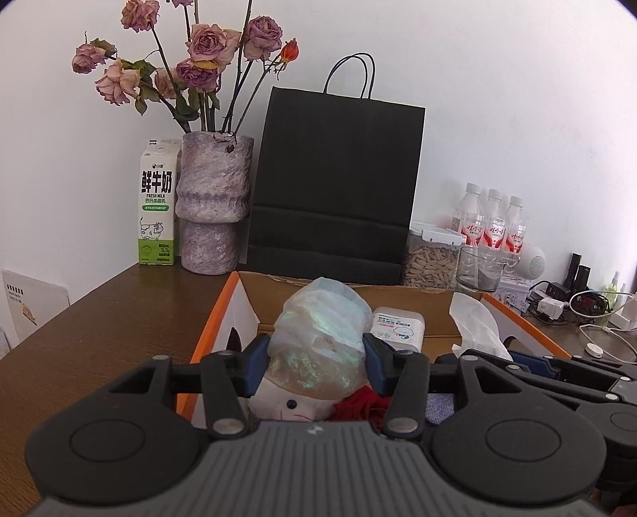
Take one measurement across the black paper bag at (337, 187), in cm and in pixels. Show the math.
Actual size ≈ 25.0 cm
Opposite edges: (256, 176), (412, 198)
Apparent size = √((412 - 256)² + (198 - 176)²) = 158 px
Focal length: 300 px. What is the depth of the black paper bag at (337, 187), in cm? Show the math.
Distance = focal length · actual size / apparent size = 300 · 25.0 / 158 = 47.5 cm
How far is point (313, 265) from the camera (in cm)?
48.2
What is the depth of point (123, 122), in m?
0.507
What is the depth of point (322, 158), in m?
0.443
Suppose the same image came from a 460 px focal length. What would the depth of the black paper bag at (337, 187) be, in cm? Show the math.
Distance = focal length · actual size / apparent size = 460 · 25.0 / 158 = 72.8 cm
